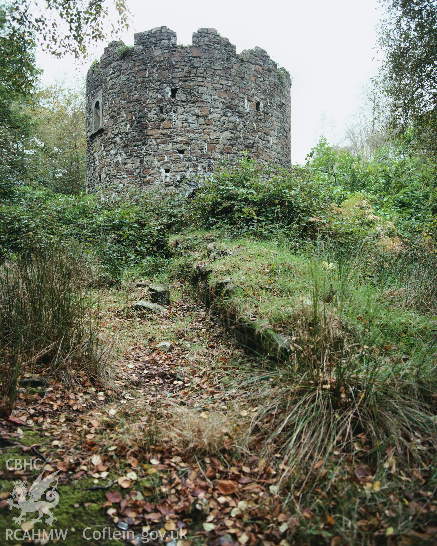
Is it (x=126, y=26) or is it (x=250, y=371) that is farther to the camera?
(x=126, y=26)

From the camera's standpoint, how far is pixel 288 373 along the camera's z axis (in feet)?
7.75

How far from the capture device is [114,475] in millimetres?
1918

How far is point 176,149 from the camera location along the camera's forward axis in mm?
9547

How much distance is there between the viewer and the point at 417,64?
5.48 metres

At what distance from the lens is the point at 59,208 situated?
713cm

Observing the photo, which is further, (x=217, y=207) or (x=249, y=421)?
(x=217, y=207)

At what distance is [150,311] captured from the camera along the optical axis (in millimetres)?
4488

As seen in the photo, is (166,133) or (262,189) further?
(166,133)

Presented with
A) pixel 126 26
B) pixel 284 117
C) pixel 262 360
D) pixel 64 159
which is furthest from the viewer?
pixel 64 159

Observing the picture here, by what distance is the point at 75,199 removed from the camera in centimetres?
822

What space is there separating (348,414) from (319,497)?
52 cm

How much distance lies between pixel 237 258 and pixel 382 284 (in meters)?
1.83

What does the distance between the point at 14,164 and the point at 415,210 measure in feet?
48.5

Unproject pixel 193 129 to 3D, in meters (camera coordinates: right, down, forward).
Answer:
(-0.71, -4.06, 9.54)

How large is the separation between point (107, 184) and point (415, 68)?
320 inches

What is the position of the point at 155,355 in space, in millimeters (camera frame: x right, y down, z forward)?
(-653, 860, 3510)

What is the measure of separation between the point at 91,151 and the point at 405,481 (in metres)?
12.1

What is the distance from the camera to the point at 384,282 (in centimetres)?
387

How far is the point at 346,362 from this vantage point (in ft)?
7.71

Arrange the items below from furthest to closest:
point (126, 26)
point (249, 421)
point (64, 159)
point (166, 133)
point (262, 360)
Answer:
1. point (64, 159)
2. point (166, 133)
3. point (126, 26)
4. point (262, 360)
5. point (249, 421)

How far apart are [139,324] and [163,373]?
1123 millimetres

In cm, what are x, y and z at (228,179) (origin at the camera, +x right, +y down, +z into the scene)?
(22, -197, 708)
